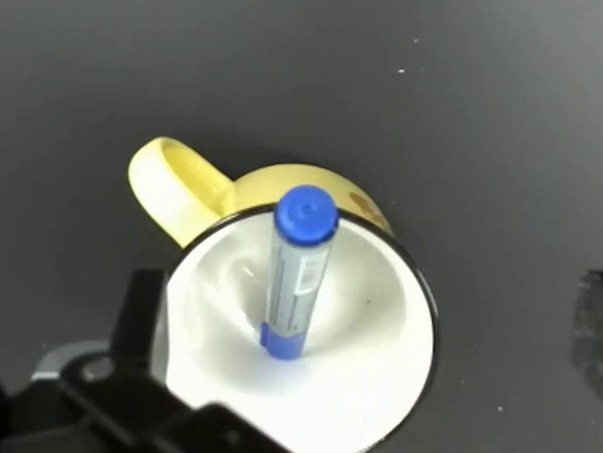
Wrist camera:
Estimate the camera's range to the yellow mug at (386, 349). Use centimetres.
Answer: 25 cm
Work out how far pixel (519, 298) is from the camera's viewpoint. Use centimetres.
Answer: 34 cm
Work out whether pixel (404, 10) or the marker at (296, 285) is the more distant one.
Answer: pixel (404, 10)
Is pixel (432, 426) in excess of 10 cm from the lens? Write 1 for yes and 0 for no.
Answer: 1
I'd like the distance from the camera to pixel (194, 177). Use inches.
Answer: 11 in
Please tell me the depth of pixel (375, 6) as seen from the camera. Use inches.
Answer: 12 in
